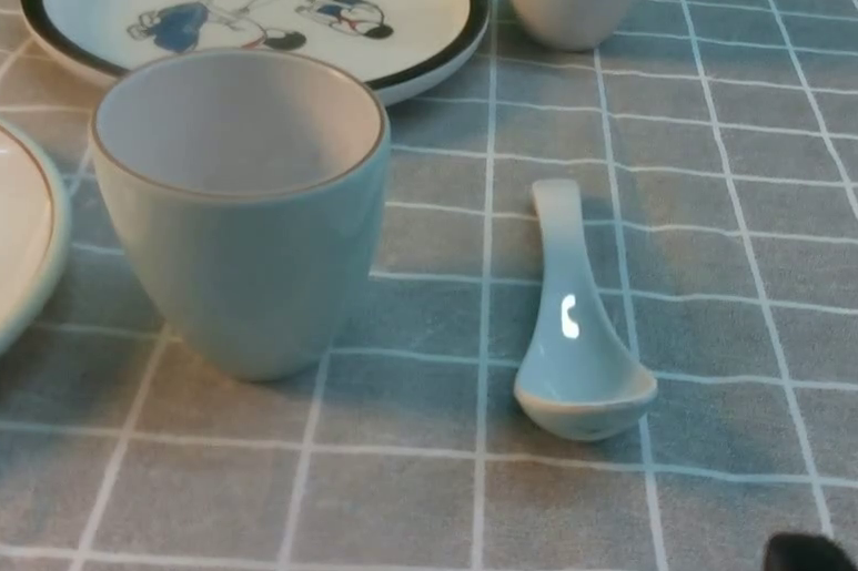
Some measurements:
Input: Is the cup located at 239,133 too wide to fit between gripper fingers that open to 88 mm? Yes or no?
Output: No.
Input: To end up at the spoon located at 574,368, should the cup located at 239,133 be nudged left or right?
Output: Right.
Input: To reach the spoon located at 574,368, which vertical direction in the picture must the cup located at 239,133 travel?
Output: Down.
